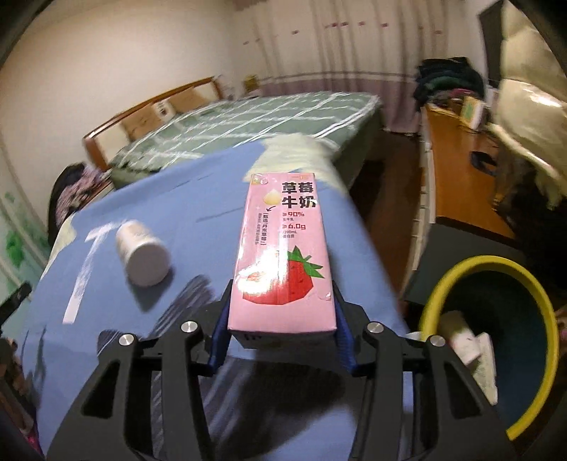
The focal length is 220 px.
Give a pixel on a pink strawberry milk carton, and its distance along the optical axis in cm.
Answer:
(284, 255), 10.7 cm

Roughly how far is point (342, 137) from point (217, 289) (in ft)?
3.014

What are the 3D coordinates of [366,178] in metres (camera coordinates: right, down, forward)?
(0.724, -0.450, 1.713)

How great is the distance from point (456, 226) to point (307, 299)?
0.496m

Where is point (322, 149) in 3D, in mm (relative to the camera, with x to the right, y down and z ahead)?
(69, -137, 342)

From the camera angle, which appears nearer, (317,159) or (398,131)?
(317,159)

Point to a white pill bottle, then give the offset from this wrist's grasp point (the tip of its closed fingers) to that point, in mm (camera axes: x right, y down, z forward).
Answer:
(144, 254), offset (-124, -17, 38)

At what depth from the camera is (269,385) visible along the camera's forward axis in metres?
0.110

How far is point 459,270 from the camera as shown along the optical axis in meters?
0.180

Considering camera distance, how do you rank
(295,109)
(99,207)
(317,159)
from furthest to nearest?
(295,109), (99,207), (317,159)

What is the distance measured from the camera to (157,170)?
1047mm

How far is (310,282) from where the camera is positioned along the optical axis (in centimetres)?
9.7

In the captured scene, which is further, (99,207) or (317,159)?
(99,207)

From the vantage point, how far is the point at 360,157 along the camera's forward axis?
1230 millimetres

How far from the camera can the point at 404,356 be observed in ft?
0.199

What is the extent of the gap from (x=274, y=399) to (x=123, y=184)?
1.869 metres

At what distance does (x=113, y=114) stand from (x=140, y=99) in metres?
0.365

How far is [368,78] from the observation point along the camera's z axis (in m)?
1.970

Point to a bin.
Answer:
(532,284)

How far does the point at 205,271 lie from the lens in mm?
186
